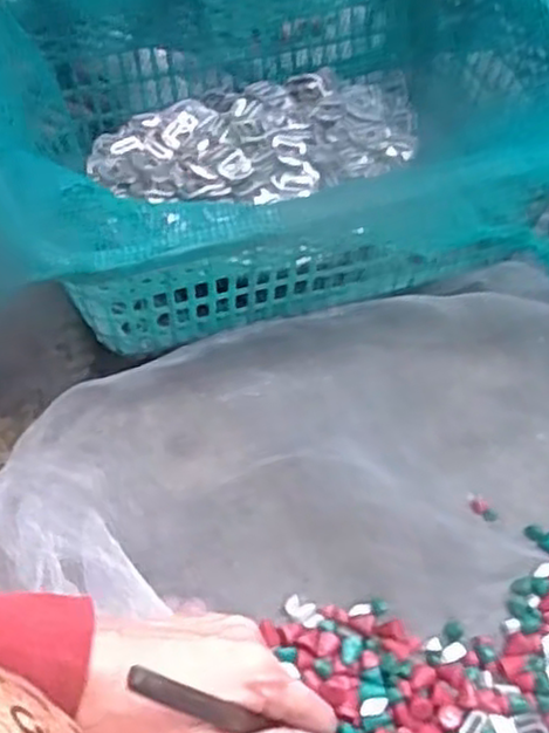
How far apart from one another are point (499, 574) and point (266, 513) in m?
0.161

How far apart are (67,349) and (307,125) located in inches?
11.67

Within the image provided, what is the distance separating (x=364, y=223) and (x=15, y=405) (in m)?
0.302

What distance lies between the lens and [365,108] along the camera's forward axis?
2.603 feet

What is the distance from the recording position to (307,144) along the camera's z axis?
74.7 centimetres

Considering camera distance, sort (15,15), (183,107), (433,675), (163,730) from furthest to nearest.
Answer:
(183,107) → (15,15) → (433,675) → (163,730)

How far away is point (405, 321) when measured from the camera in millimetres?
665

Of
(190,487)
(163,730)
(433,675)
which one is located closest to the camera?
(163,730)

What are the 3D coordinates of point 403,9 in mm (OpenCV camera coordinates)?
(121, -335, 790)

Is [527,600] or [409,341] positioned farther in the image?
[409,341]

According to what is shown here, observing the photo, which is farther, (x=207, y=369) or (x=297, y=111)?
(x=297, y=111)

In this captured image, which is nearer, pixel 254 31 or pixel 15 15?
pixel 15 15

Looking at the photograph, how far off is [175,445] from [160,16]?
1.282 feet

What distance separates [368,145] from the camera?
755mm

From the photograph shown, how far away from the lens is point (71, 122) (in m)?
0.769

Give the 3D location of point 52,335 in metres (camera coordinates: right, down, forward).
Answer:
(-0.182, -0.025, 0.685)

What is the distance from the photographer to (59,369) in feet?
2.211

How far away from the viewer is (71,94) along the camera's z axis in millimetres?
771

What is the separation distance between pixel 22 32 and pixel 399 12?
0.348 metres

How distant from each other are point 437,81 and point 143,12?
280 millimetres

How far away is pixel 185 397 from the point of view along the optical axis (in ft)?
2.107

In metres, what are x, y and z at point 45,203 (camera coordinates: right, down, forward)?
(-0.148, -0.105, 0.537)

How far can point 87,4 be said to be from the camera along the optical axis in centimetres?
70.7
